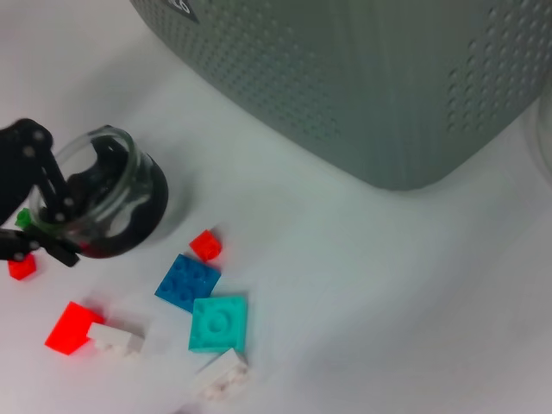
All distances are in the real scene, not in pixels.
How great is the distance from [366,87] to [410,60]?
0.023m

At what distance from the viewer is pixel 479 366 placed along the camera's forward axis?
0.886ft

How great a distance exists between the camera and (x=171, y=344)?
1.076ft

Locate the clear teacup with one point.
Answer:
[107, 194]

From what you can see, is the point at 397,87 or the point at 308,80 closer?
the point at 397,87

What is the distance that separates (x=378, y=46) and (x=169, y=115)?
0.821ft

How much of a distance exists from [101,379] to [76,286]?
0.239 feet

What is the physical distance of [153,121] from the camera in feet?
1.390

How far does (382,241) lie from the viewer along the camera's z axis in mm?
317

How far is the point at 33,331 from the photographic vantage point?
0.365 m

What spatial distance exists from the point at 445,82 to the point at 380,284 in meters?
0.123

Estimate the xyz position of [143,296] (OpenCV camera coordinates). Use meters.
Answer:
(-0.092, 0.058, 0.351)

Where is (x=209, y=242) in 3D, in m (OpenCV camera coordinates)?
(-0.047, 0.022, 0.339)

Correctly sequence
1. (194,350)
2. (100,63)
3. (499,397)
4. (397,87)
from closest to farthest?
(397,87) → (499,397) → (194,350) → (100,63)

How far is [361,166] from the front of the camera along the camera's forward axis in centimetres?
30.8

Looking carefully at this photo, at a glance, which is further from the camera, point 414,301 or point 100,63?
point 100,63

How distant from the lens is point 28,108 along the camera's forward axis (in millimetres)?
480

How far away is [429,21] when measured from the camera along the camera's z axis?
20.1 centimetres
